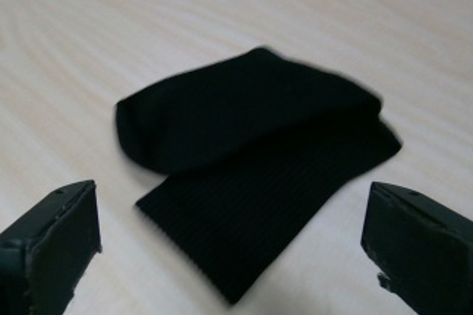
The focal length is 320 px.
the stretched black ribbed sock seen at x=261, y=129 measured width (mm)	139
